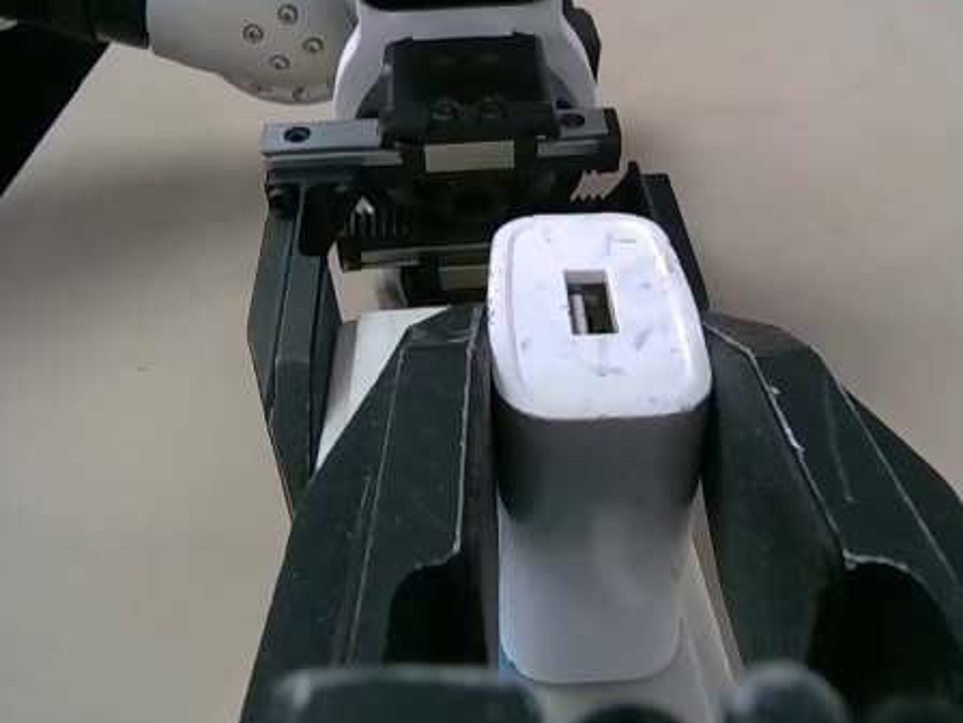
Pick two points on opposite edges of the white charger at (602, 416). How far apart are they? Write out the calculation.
Real size ≈ 5.8 cm
Endpoints: (596, 214), (612, 680)
Size in pixels = sqrt((612 - 596)^2 + (680 - 214)^2) = 466 px
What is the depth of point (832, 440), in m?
0.069
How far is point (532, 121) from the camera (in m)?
0.163
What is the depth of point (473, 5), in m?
0.175
